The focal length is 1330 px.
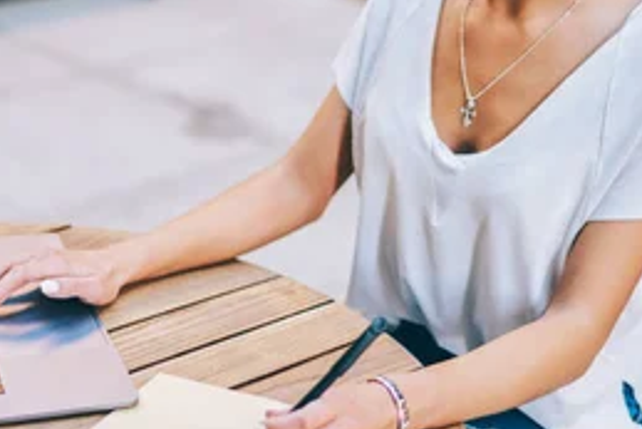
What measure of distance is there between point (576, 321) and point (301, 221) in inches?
16.4

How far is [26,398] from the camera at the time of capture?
1.26 metres

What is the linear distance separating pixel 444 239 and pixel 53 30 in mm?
3795

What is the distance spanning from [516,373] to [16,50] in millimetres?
3787

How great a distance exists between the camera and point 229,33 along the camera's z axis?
5216 mm

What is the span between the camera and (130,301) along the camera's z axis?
1495 mm

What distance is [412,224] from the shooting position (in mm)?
1631

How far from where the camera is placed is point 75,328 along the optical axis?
140 cm

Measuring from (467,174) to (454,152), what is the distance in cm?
7

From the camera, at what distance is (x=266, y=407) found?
128 cm

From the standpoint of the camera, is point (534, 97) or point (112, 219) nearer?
point (534, 97)

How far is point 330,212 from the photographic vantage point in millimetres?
3740

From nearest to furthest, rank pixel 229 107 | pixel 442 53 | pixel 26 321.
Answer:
1. pixel 26 321
2. pixel 442 53
3. pixel 229 107

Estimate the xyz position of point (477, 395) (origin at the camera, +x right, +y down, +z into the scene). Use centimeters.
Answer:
(16, 18, 136)

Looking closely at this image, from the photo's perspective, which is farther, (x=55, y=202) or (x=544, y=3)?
(x=55, y=202)

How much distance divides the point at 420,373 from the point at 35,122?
10.0 ft

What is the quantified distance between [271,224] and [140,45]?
11.3 feet

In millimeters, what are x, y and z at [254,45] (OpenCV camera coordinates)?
(-257, -647, 5084)

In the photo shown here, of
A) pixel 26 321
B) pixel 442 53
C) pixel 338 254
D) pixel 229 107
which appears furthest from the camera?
pixel 229 107

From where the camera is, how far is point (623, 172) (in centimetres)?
147

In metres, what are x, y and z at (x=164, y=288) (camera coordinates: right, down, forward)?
(-0.18, 0.09, 1.54)

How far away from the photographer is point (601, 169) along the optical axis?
1492 mm

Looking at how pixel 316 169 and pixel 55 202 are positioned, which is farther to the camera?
pixel 55 202
